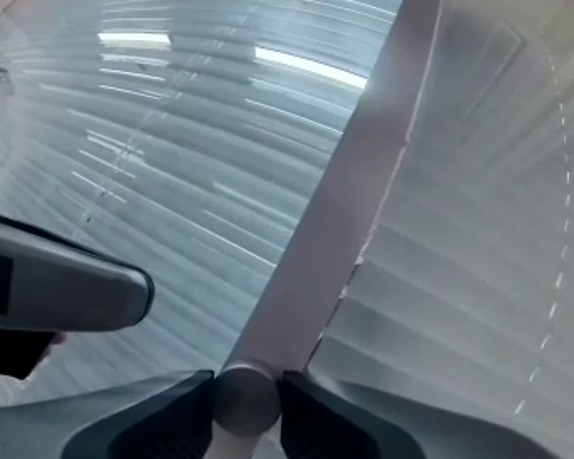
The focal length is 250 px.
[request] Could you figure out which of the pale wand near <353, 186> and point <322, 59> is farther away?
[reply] Point <322, 59> sits farther back.
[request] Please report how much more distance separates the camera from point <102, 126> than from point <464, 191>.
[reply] Depth difference is 4.5 centimetres.
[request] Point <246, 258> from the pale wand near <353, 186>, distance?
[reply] roughly 9.0 centimetres
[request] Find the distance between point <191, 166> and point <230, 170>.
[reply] approx 3.5 centimetres
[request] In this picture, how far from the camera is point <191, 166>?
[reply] Roughly 20.1 centimetres from the viewpoint.
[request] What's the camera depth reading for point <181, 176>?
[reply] Close to 19.9 centimetres.
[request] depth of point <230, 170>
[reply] Around 19.8 centimetres.
